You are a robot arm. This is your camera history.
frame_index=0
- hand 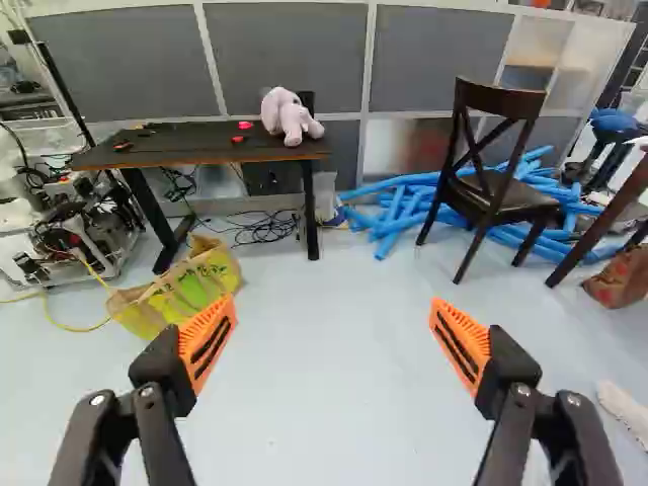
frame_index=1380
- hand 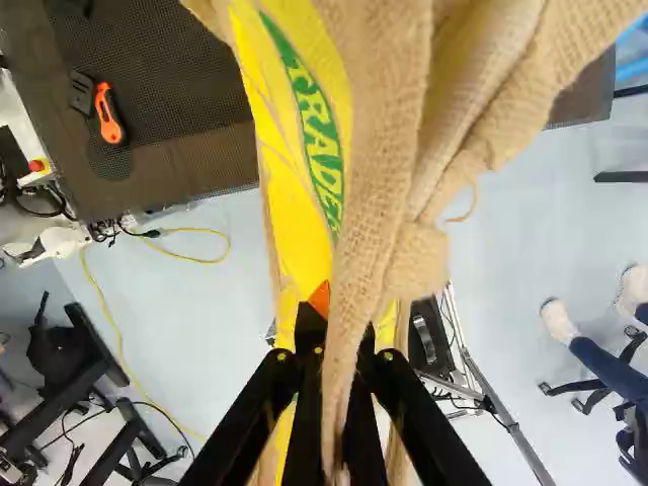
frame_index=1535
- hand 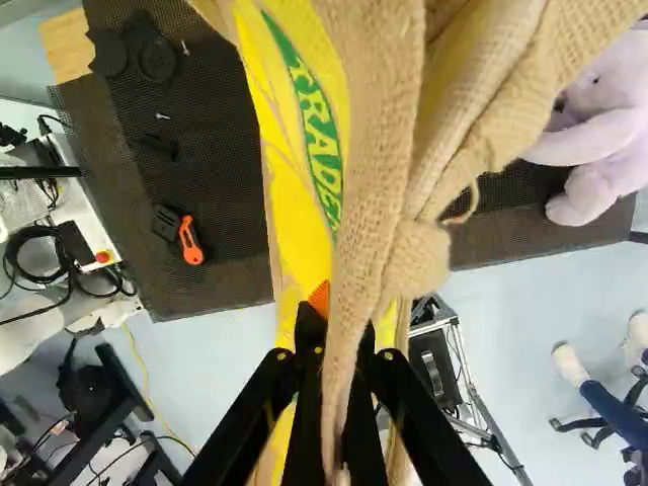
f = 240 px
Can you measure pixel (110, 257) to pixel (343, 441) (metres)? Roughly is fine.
0.8 m
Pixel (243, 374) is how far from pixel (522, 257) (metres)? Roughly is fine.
1.5 m
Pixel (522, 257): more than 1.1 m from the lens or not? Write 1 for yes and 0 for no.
0
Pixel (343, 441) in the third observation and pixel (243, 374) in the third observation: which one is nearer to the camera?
Pixel (343, 441) in the third observation
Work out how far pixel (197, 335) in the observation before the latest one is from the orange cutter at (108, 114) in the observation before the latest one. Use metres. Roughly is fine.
1.2 m
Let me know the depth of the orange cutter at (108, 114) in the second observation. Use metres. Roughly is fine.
0.4 m
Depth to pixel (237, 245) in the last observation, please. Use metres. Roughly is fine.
0.5 m
